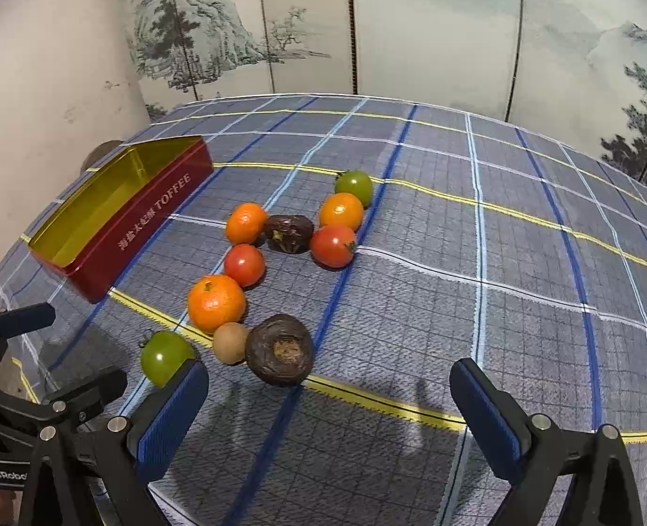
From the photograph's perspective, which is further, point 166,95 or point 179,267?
point 166,95

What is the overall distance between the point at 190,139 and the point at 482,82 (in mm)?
806

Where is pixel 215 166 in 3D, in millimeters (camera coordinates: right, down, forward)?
(-147, -132, 361)

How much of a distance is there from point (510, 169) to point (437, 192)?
5.86 inches

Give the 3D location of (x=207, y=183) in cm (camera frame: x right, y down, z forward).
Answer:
(-14.4, -9.9, 33.1)

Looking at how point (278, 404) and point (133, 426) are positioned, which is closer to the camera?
point (133, 426)

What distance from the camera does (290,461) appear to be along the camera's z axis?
0.128 m

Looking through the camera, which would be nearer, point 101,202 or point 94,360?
point 94,360

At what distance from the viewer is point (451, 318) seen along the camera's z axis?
7.16 inches

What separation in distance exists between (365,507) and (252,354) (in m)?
0.105

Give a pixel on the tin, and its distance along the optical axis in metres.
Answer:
[143,225], 0.256 metres

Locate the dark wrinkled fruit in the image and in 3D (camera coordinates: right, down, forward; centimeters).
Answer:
[278,349], at (-2.5, 4.7, 15.2)

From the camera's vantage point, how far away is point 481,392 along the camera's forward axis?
7.7cm

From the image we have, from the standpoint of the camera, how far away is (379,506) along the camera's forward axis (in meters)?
0.108

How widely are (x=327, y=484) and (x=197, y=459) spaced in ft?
0.248

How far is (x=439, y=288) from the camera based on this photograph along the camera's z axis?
200mm

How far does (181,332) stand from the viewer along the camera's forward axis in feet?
0.624

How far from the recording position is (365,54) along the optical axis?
73.1 cm

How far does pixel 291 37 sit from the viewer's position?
0.863 metres
